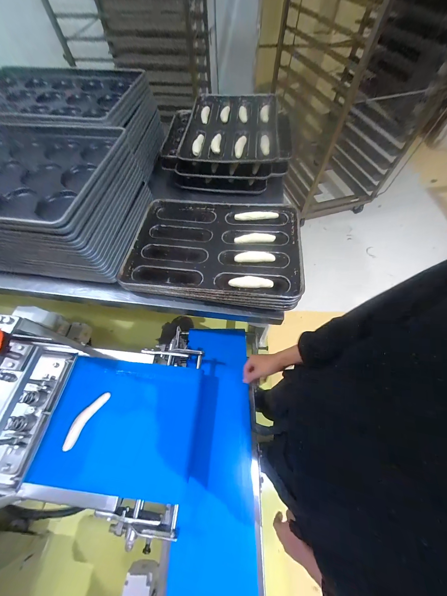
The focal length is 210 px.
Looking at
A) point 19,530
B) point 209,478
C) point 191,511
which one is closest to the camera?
point 191,511

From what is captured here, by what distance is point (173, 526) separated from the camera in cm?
48.6

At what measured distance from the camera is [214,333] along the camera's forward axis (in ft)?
2.532

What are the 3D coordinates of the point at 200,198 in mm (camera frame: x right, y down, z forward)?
(-104, -443, 953)

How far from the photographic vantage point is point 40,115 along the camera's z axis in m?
0.738

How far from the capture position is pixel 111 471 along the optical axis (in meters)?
0.522

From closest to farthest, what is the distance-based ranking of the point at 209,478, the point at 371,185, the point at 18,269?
the point at 209,478, the point at 18,269, the point at 371,185

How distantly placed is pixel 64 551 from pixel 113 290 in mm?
1406

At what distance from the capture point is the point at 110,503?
0.519m

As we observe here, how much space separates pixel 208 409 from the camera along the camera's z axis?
662 mm

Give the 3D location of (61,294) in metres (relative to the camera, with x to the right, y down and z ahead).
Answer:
(-0.523, -0.011, 0.688)

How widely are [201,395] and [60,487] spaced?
381 millimetres

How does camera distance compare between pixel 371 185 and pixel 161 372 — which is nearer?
pixel 161 372

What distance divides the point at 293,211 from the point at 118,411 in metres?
0.826

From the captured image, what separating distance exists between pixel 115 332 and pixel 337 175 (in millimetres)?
2187

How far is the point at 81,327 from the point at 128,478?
0.755 m

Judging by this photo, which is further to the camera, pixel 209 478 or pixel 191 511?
pixel 209 478

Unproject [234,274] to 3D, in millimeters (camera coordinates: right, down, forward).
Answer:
(34, -71, 635)

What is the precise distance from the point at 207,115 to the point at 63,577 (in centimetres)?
233.8

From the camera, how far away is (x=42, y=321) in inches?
35.95

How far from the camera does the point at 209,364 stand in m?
0.707

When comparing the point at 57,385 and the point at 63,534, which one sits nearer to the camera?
the point at 57,385

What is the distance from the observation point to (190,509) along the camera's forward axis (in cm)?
51.9
